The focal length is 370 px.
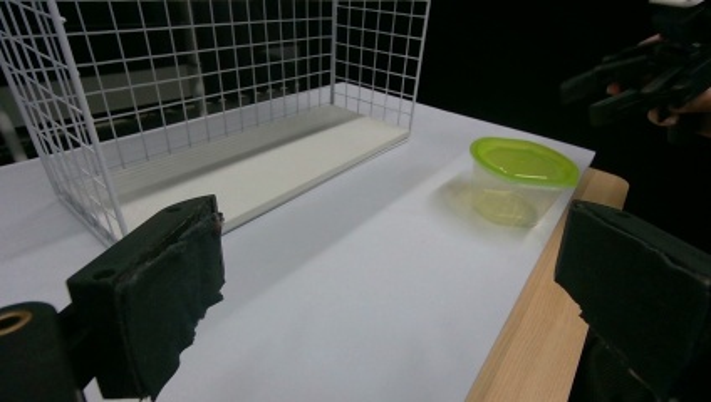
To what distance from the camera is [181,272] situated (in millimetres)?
74

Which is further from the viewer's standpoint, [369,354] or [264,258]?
[264,258]

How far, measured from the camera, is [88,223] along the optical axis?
0.320 metres

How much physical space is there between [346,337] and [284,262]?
0.287 feet

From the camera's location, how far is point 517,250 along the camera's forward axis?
340mm

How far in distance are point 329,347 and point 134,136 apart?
392 millimetres

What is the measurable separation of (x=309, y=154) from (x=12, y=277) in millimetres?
290

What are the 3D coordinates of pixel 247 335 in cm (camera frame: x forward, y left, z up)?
(23.8, 7.1, -8.8)

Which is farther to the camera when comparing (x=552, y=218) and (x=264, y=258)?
(x=552, y=218)

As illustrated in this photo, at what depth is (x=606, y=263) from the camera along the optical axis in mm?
78

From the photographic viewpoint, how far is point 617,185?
0.511 meters

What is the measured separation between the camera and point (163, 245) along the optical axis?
7.0cm

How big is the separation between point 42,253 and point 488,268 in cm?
36.5

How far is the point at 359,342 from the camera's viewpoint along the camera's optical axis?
0.242 metres

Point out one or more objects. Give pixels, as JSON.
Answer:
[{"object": "wire rack", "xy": [210, 92]}]

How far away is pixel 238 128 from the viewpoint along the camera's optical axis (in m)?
0.502

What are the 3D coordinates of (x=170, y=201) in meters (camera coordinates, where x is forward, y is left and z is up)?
(0.338, 0.173, 0.000)
